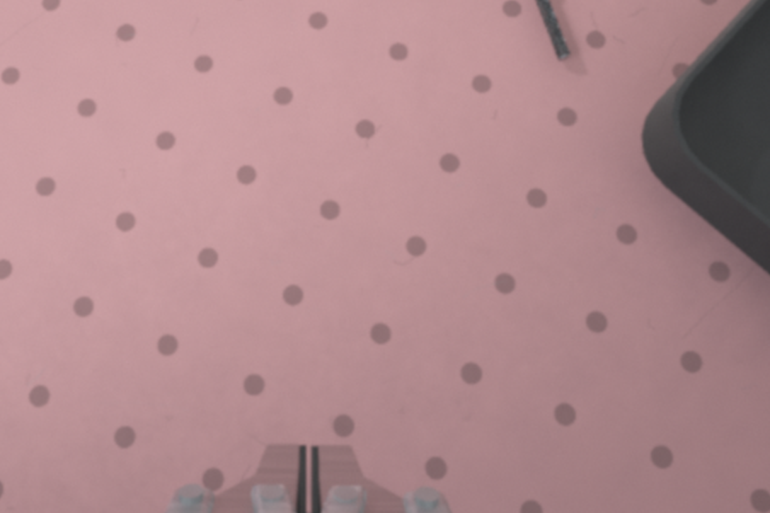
- hand-frame displacement to the bolt near (547, 14): Right by 103 millimetres, up by 100 millimetres, forward by 197 millimetres.
- the point at (19, 99) axial distance ahead of gripper: 192 millimetres.
- the point at (19, 99) left/right of gripper: Left.
